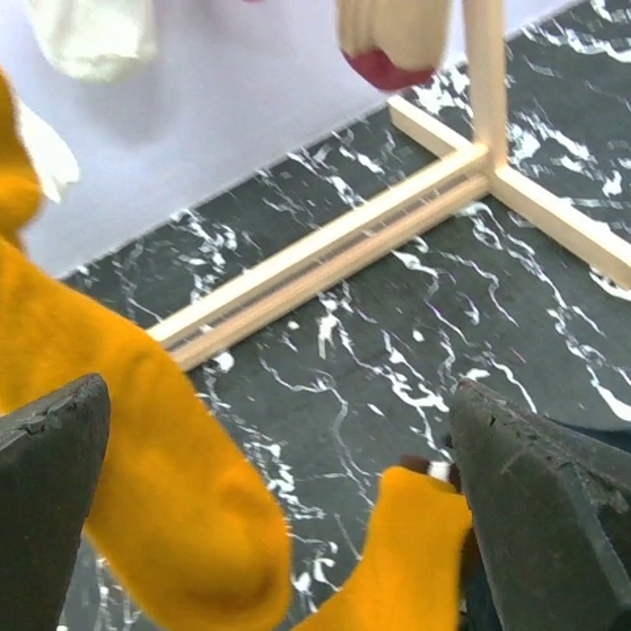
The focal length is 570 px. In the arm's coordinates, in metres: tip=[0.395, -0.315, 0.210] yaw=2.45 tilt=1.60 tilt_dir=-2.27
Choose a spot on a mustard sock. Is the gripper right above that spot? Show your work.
Mustard sock: pixel (401, 592)
Spot straight below the gripper: (386, 581)
Gap right in the picture ~ 0.007 m
Gap up in the picture ~ -0.006 m
Picture right, in the arm's axes = (cos(yaw), sin(yaw)) = (cos(2.45), sin(2.45)) = (-0.770, 0.638)
Picture up, in the arm's axes = (-sin(yaw), cos(yaw)) = (-0.638, -0.770)
Move = gap right * picture right + gap up * picture up = 0.007 * (-0.770, 0.638) + (-0.006) * (-0.638, -0.770) = (-0.002, 0.009) m
Goal = tip + move = (0.395, -0.315) + (-0.002, 0.009) = (0.393, -0.306) m
Length of the move = sqrt((-0.002)**2 + 0.009**2) = 0.009 m
Lined up (within 0.02 m)? 0.009 < 0.02, so yes
